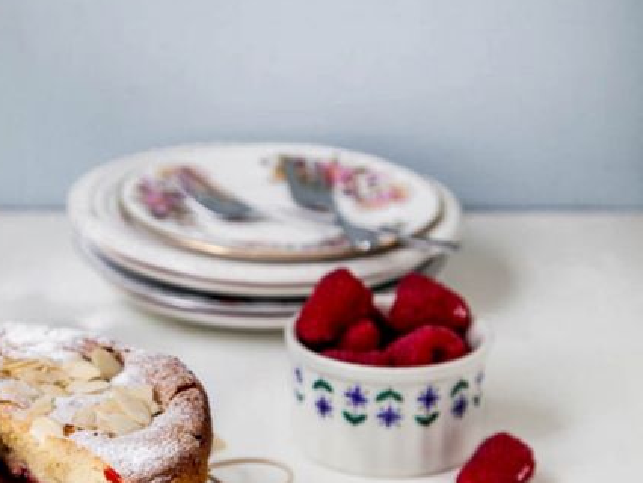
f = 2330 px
The maximum extent of the white dessert plate at (213, 269) is roughly twenty centimetres.
As far as I can tell, the fork on plate at (326, 203) is one hundred twenty-six centimetres from the camera.
The white dessert plate at (213, 269) sits one hundred twenty centimetres from the camera.
